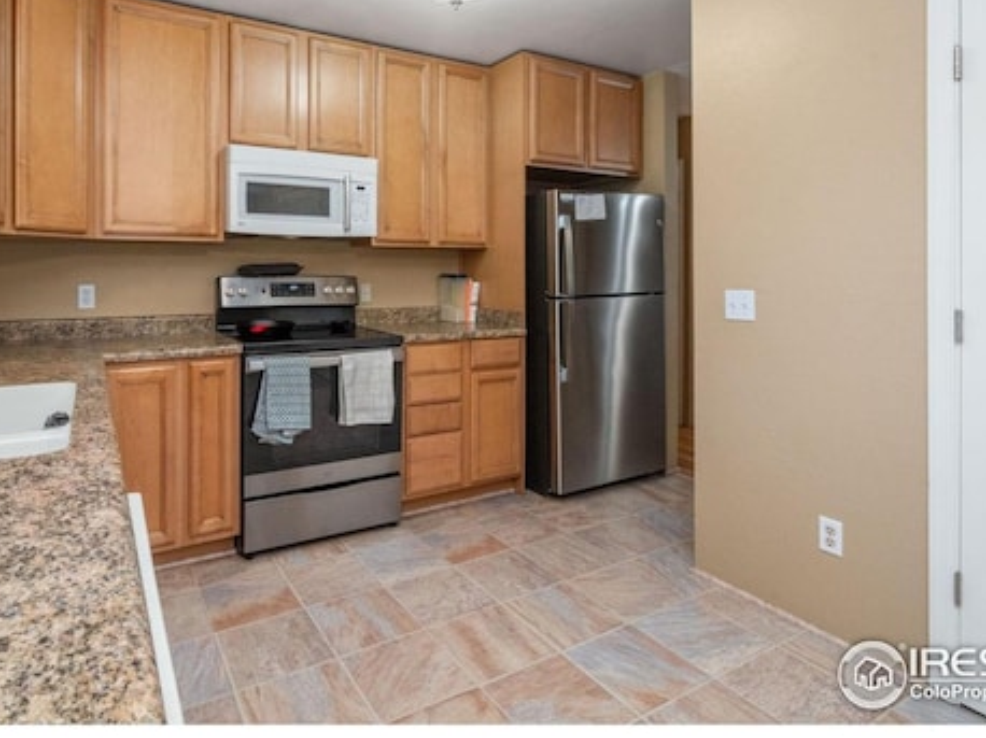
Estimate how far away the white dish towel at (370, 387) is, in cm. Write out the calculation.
Endpoints: (366, 350), (366, 425)
Physical size ~ 33.9 cm
Size in the image = 425 - 350 = 75 px
Focal length ~ 610 px
Depth = focal length * physical size / size in the image = 610 * 33.9 / 75 = 275.7 cm
